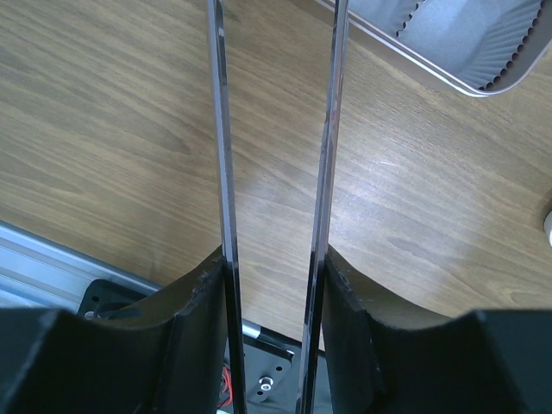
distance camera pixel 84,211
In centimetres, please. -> 26.5
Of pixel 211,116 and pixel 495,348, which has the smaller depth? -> pixel 495,348
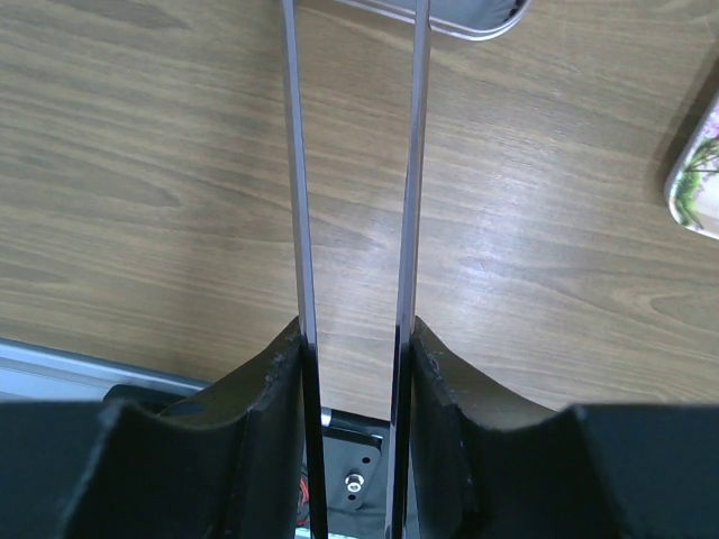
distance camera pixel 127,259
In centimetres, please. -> 27.1
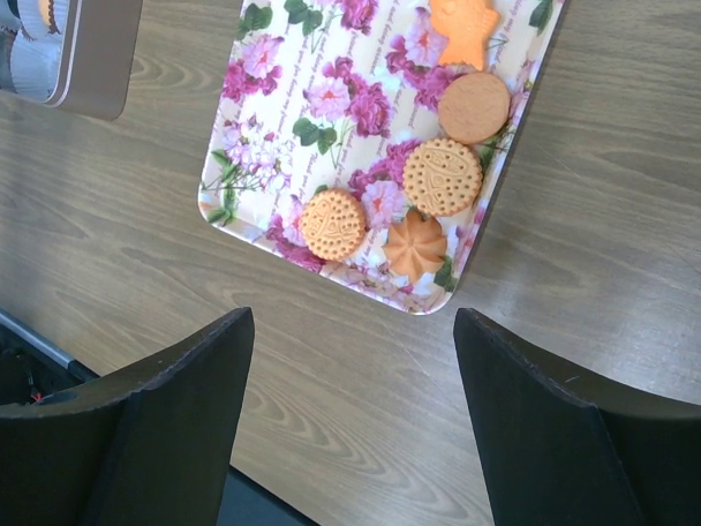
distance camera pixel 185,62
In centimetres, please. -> 37.4
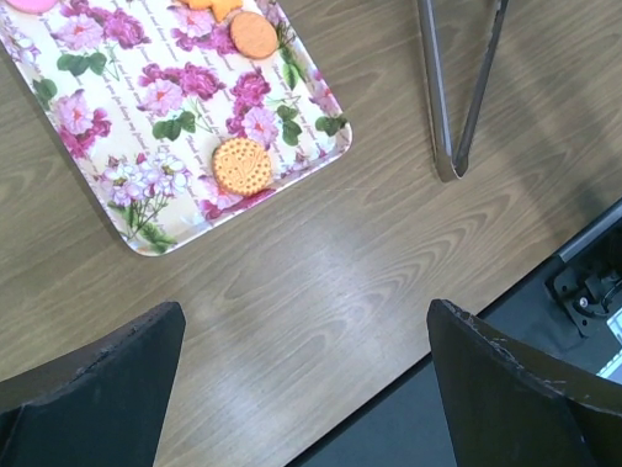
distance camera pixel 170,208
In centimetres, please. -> 38.8
